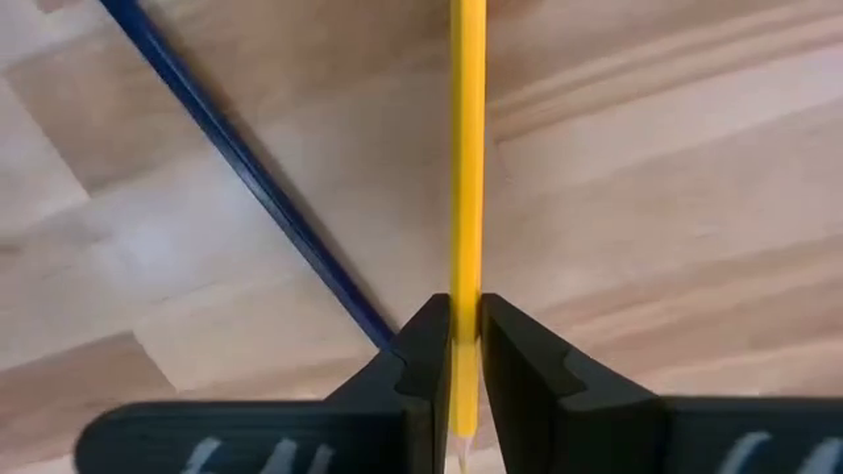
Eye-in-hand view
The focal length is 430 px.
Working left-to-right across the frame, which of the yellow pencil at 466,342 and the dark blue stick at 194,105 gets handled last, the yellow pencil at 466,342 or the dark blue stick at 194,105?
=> The yellow pencil
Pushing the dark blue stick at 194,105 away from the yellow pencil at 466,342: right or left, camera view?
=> Left
